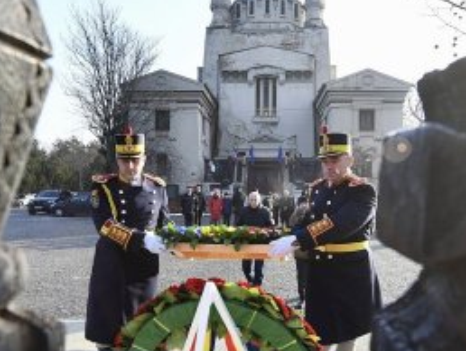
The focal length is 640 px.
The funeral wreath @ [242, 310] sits 4.81 m from the camera.
